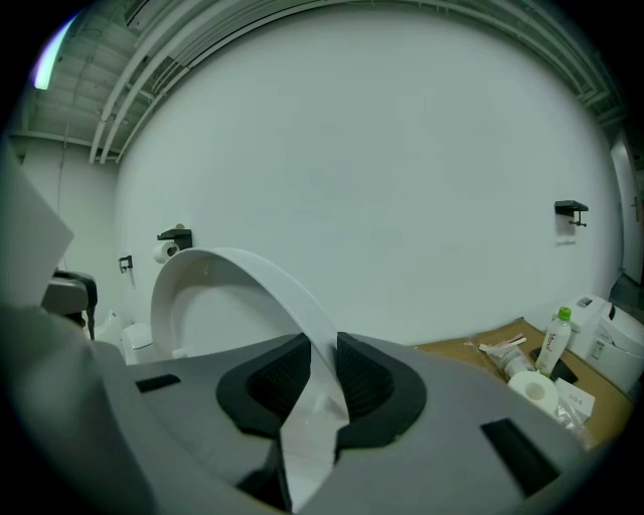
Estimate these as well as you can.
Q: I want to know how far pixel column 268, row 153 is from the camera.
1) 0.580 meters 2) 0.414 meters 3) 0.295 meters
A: 2
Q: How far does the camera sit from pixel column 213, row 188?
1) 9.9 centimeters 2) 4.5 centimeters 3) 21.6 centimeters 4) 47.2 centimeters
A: 4
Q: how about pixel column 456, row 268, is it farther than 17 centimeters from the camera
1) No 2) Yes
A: 2
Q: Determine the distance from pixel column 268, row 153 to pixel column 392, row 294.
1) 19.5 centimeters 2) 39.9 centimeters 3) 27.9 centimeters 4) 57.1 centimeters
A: 4
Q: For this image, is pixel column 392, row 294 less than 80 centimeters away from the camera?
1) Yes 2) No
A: 1
